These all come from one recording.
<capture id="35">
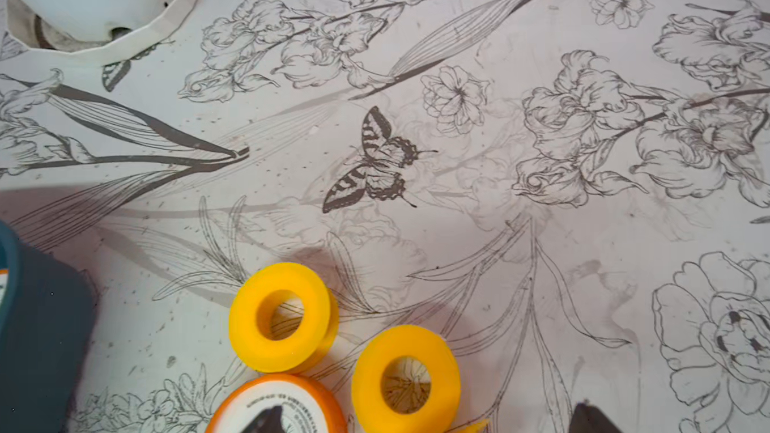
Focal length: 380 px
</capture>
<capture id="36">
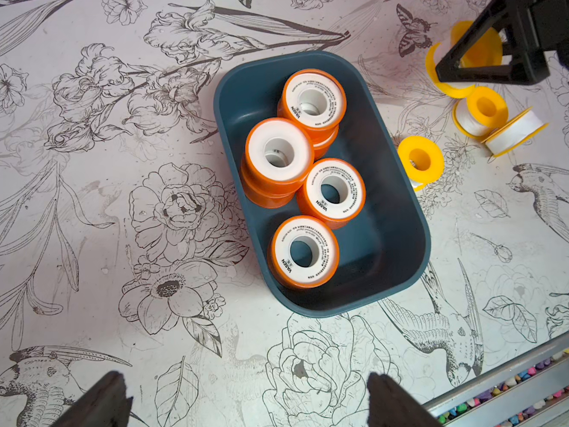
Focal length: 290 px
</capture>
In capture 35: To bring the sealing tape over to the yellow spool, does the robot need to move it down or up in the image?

Down

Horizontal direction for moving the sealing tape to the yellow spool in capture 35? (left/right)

Right

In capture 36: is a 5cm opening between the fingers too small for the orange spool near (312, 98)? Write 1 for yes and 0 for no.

1

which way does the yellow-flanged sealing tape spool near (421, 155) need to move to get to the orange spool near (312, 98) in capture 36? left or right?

Left

